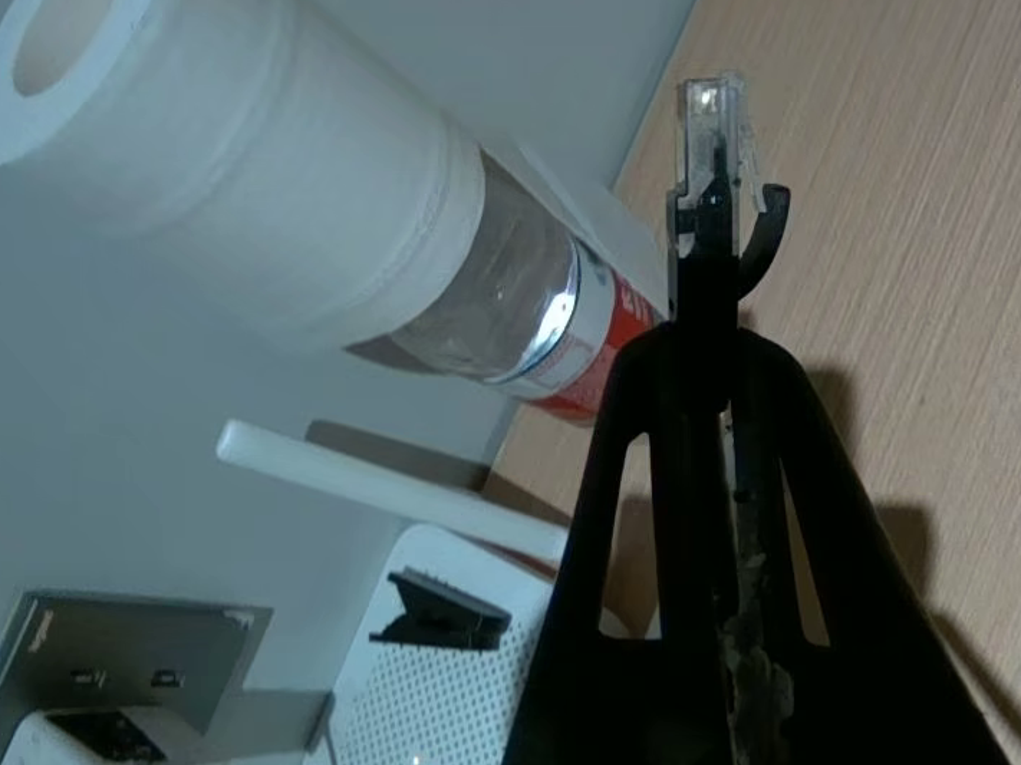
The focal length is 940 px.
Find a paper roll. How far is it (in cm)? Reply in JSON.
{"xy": [184, 96], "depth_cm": 20.1}
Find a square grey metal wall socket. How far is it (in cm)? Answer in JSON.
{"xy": [95, 649], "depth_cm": 33.3}
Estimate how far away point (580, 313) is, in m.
0.335
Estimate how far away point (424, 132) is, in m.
0.254
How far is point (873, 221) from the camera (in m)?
0.420
